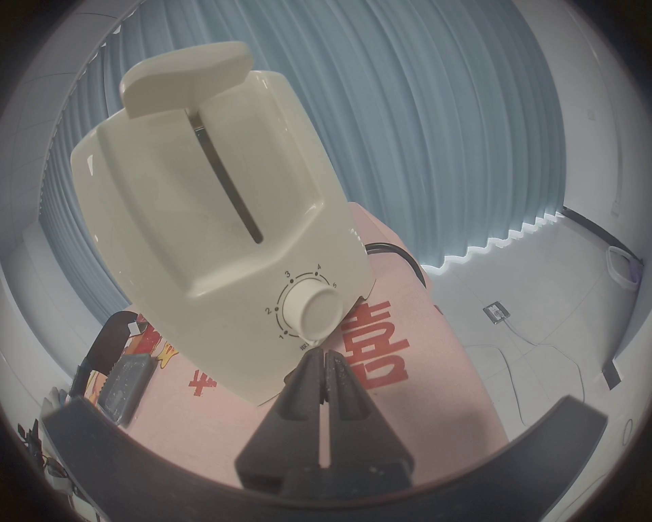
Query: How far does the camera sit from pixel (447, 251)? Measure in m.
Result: Depth: 1.042 m.
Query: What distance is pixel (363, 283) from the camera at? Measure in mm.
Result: Estimated at 127 mm.
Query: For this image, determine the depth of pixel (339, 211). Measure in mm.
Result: About 104 mm from the camera.
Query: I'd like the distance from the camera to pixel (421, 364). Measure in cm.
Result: It's roughly 8.2 cm from the lens.
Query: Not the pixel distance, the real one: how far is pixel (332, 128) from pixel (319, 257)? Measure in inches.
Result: About 32.9 in, straight-line.
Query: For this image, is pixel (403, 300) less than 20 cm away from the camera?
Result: yes
